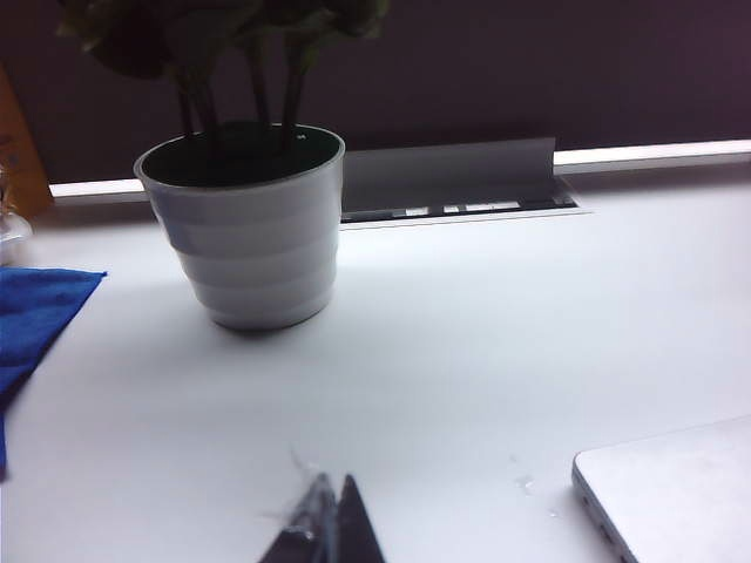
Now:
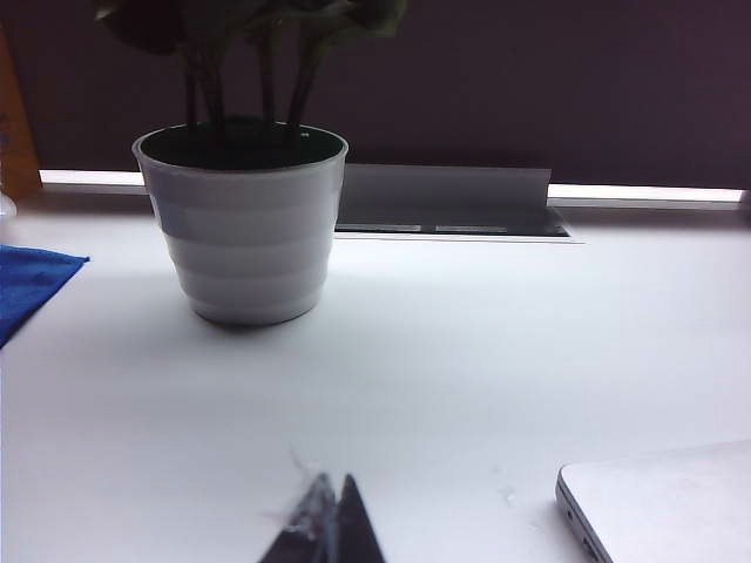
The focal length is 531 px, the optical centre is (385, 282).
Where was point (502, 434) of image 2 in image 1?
[517, 422]
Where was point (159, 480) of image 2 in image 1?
[192, 492]
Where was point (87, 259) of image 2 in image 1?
[105, 274]
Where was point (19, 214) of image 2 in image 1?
[35, 233]
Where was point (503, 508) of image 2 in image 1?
[521, 497]
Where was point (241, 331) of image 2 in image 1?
[257, 336]
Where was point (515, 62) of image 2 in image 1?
[510, 31]
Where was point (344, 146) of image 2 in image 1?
[341, 145]
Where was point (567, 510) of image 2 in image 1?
[583, 497]
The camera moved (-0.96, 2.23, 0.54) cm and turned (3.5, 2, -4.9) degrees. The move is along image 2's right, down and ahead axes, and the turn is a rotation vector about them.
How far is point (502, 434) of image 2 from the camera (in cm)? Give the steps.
Match in image 1: (517, 422)
Lens distortion: small
With the camera's turn undone = (517, 422) rotated by (-3.5, -2, 4.9) degrees = (486, 466)
Disparity in y = 466 - 434 = 32 px
Pixels from centre = 466 - 282 = 184 px
Depth = (focal length · move down - pixels from centre · move ahead) / disparity = (531 · 2.23 - 184 · 0.54) / 32 = (1184.13 - 99.36) / 32 = 1084.77 / 32 = 33.9 cm
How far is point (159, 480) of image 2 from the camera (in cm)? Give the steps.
Match in image 1: (192, 492)
Lens distortion: small
With the camera's turn undone = (192, 492) rotated by (-3.5, -2, 4.9) degrees = (146, 515)
Disparity in y = 515 - 480 = 35 px
Pixels from centre = 515 - 282 = 233 px
Depth = (focal length · move down - pixels from centre · move ahead) / disparity = (531 · 2.23 - 233 · 0.54) / 35 = (1184.13 - 125.82) / 35 = 1058.31 / 35 = 30.2 cm
